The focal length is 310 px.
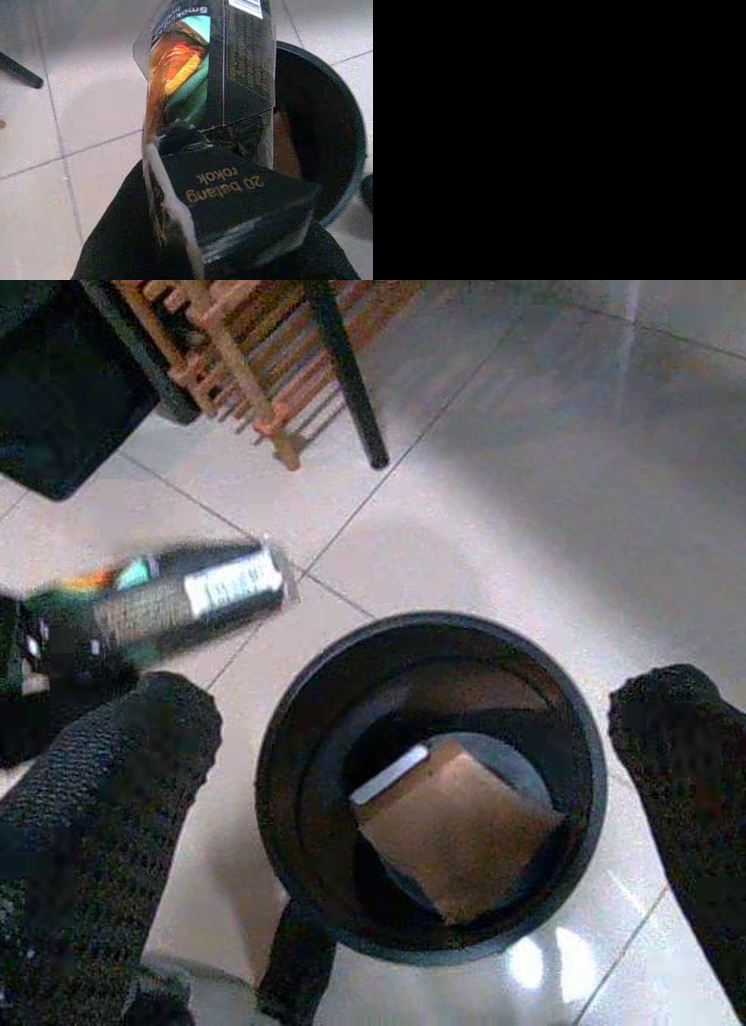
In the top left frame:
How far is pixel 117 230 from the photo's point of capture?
6.3 centimetres

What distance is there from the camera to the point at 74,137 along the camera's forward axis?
64.2cm

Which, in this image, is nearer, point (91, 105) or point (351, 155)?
point (351, 155)

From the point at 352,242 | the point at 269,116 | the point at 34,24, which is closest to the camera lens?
the point at 269,116

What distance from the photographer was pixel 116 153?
0.62 metres

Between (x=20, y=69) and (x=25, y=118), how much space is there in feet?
0.36

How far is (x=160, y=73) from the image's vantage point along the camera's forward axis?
0.08 m

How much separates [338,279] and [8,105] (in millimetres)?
756

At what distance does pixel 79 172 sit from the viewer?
0.63 m

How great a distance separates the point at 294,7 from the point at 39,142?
0.61m

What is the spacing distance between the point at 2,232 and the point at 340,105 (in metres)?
0.66

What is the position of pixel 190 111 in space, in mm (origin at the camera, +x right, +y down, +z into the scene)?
(1, -7, 75)

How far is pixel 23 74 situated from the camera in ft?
2.04

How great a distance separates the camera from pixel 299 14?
0.64 m

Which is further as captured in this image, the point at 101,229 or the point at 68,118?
the point at 68,118

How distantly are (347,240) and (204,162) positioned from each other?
1.944ft

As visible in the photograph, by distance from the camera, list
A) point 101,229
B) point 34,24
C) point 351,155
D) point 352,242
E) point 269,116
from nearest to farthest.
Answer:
point 101,229 → point 269,116 → point 351,155 → point 352,242 → point 34,24

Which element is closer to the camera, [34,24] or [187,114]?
[187,114]

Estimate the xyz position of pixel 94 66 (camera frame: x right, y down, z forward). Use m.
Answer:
(-0.201, -0.160, 0.669)

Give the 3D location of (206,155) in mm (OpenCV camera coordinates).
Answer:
(4, 3, 64)

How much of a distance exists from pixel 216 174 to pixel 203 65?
33 mm

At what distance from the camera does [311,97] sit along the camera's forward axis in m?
0.40

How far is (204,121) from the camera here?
74 millimetres
